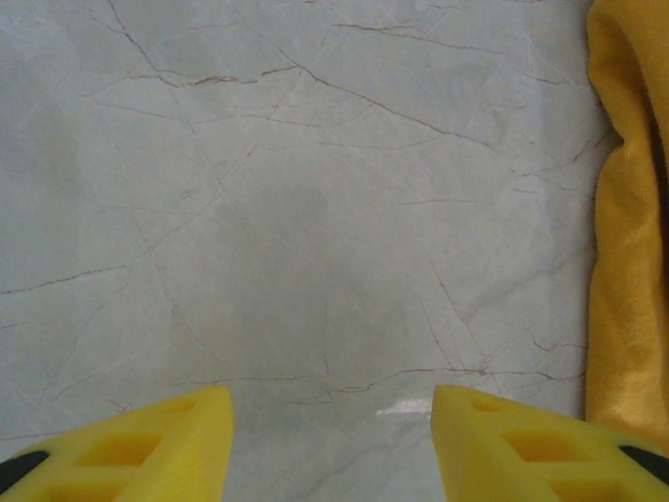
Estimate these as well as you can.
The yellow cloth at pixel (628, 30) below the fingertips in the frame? no
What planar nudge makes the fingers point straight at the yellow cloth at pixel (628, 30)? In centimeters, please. right 8.0 cm, up 7.8 cm
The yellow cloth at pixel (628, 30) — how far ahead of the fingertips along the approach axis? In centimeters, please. approximately 5.7 cm
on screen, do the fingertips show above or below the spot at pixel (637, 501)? above
